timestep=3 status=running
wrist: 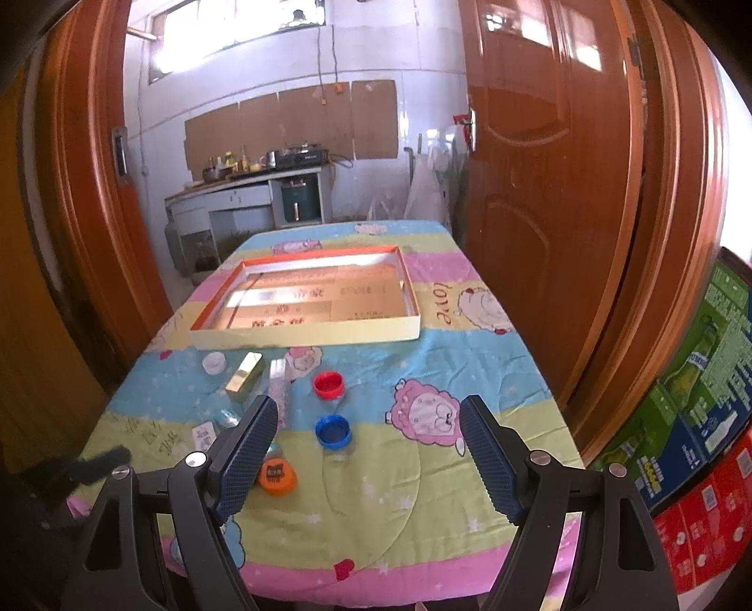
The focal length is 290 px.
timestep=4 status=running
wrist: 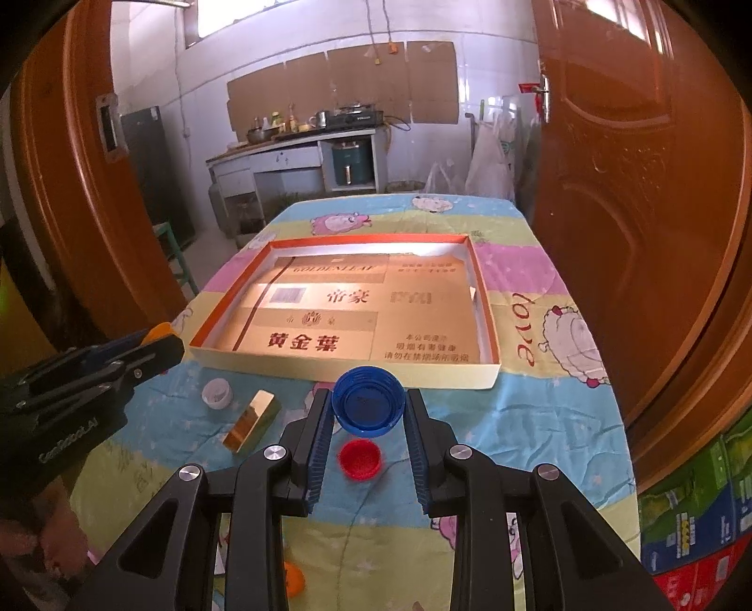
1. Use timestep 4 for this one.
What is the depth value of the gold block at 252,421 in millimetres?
About 211 millimeters
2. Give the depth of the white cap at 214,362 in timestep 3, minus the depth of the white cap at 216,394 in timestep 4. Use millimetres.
71 millimeters
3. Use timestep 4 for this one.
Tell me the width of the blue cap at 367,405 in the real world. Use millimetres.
About 31 millimeters
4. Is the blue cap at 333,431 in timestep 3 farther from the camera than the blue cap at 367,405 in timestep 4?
Yes
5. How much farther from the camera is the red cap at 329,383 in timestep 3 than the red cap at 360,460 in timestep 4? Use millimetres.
97 millimeters
